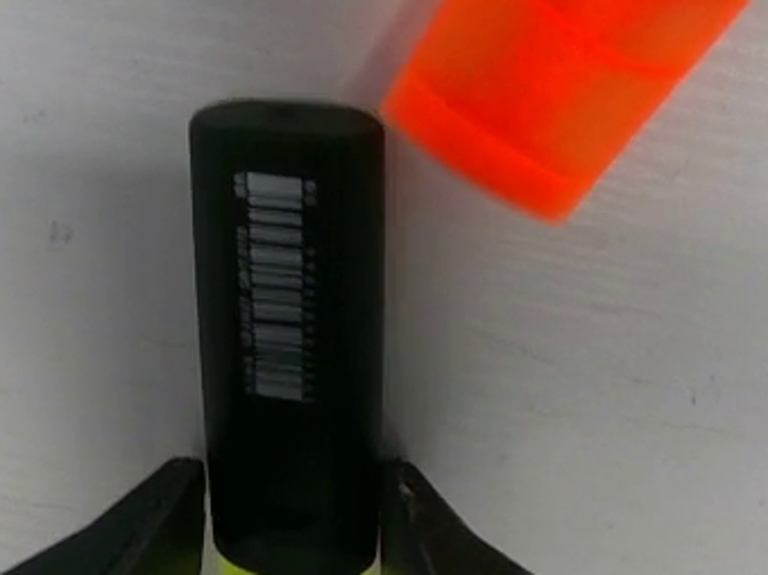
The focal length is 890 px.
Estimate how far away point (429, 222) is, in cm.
12.1
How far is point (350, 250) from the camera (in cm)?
11.4
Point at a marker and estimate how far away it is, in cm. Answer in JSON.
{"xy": [284, 173], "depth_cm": 10.8}
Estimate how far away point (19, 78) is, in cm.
11.4
